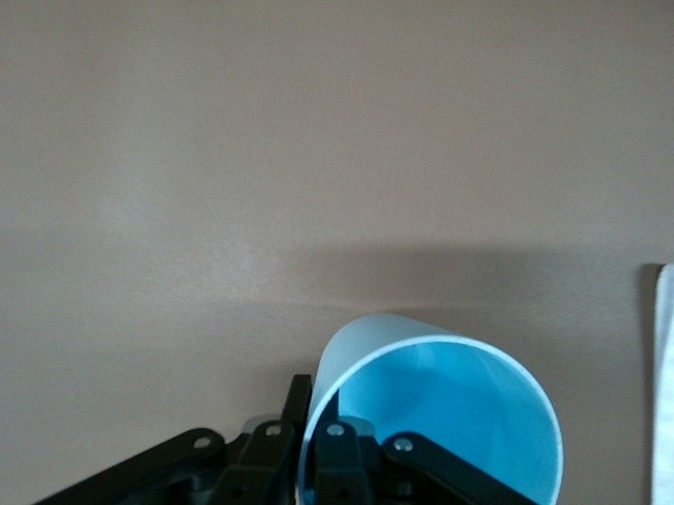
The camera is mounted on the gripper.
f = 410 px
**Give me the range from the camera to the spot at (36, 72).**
I'd estimate 236 mm.

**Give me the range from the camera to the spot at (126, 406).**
I'd estimate 224 mm.

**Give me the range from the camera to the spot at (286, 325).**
I'd estimate 224 mm.

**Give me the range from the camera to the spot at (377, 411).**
I'd estimate 206 mm.

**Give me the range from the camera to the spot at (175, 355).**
I'd estimate 225 mm.

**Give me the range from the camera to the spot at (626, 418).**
I'd estimate 215 mm.

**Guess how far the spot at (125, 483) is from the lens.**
The spot at (125, 483) sits about 93 mm away.

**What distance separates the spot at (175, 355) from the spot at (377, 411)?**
Straight line: 114 mm.

